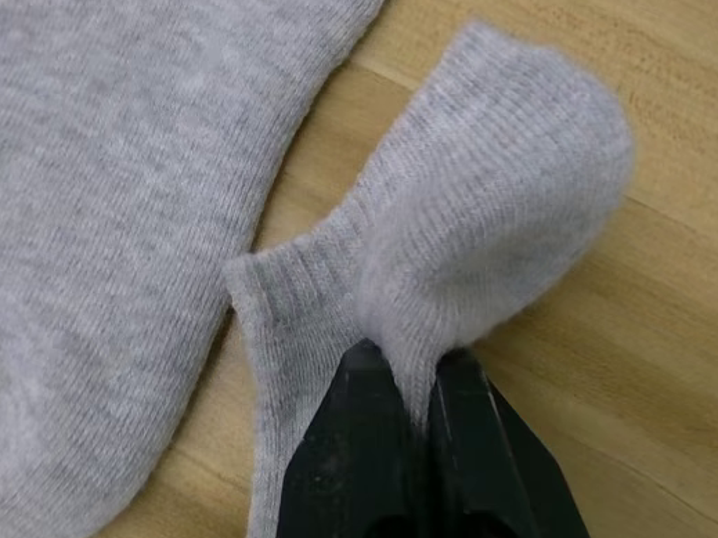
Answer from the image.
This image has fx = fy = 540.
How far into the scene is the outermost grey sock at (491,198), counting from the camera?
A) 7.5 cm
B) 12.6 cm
A
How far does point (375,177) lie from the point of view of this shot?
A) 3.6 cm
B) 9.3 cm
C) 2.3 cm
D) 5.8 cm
B
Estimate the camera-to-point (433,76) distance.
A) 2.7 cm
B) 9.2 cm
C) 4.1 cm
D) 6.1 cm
B
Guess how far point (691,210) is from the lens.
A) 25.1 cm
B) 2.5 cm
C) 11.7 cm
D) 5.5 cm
C
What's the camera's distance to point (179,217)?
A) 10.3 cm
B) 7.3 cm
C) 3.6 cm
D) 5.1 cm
A
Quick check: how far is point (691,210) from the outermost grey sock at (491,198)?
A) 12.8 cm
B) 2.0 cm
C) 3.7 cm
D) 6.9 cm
D
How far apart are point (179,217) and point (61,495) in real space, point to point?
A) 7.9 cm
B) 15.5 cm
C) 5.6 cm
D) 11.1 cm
C
